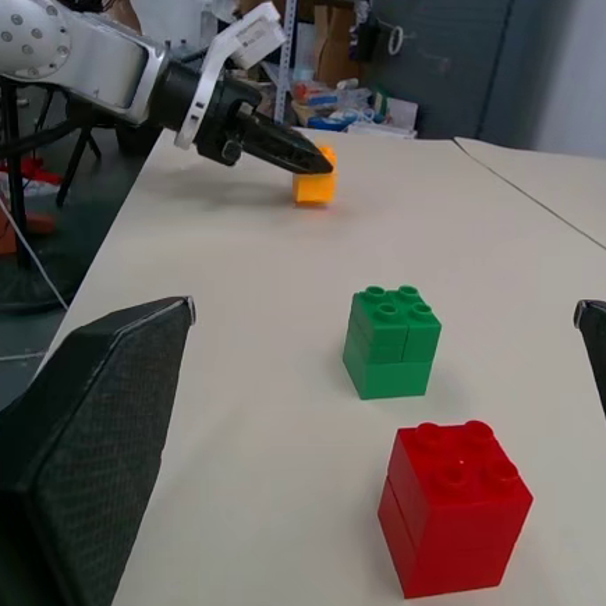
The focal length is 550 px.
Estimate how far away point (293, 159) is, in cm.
42.0
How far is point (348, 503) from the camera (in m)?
0.189
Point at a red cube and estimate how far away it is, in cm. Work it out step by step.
Location: (454, 506)
Edge pixels: (444, 425), (467, 589)
Apparent size = sqrt((467 - 444)^2 + (589 - 425)^2) = 166 px
True size: about 4.8 cm
Depth = focal length * true size / apparent size = 550 * 4.8 / 166 = 15.9 cm
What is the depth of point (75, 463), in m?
0.059
